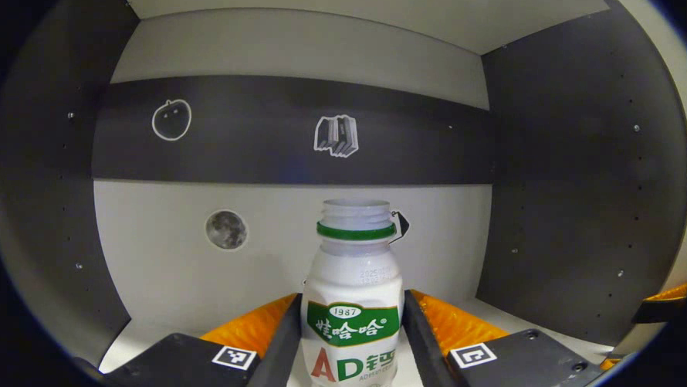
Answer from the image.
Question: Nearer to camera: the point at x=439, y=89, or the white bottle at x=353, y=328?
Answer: white bottle at x=353, y=328

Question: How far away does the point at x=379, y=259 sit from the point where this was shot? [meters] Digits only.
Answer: 0.110

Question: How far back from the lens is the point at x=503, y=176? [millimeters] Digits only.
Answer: 284

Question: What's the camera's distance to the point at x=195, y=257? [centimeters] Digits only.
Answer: 20.0

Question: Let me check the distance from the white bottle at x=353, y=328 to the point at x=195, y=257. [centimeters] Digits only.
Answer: 17.6

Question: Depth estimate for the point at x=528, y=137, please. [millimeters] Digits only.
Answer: 237

